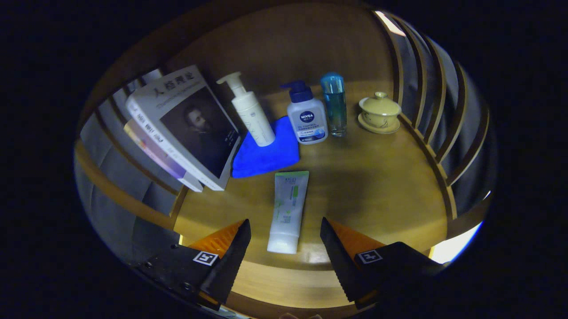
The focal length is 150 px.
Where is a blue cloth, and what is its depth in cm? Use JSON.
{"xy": [270, 155], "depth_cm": 26.4}
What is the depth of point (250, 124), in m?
0.26
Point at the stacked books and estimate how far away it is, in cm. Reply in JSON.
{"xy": [186, 128], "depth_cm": 18.9}
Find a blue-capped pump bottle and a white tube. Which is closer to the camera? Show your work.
Blue-capped pump bottle: at (307, 119), depth ≈ 22.9 cm
White tube: at (287, 212), depth ≈ 19.6 cm
Compare the depths: 19.6 < 22.9
Closer: white tube
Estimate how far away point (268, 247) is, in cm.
16.6
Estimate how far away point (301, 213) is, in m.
0.20
